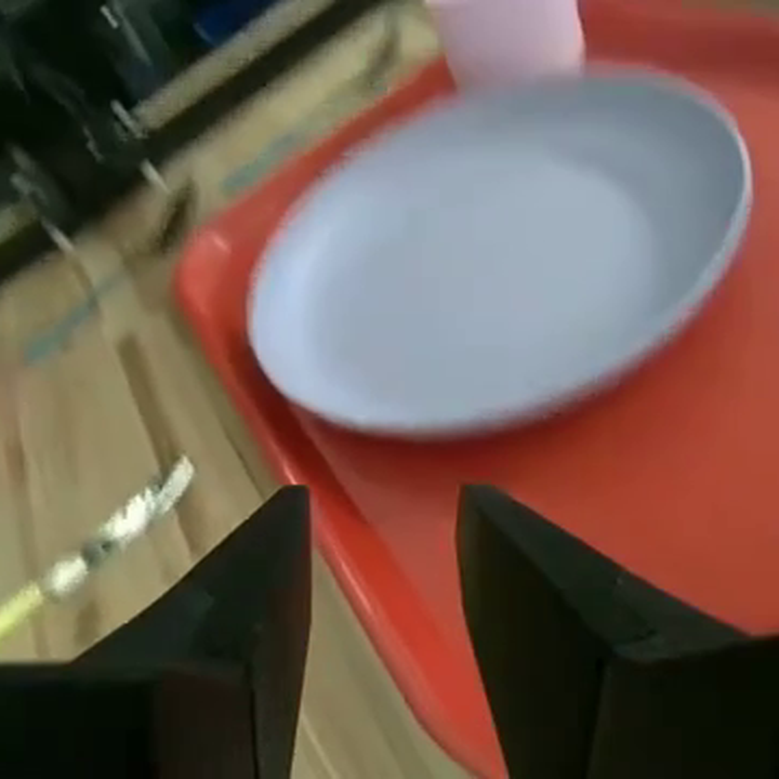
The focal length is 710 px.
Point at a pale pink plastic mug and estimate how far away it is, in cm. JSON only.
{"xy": [509, 40], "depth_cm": 41.6}
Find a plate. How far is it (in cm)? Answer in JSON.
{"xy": [500, 256], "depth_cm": 37.9}
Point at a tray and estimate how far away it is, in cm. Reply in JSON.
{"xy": [773, 472], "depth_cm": 24.9}
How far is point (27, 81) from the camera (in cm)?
59.3
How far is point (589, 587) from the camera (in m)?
0.069
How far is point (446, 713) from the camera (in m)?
0.230
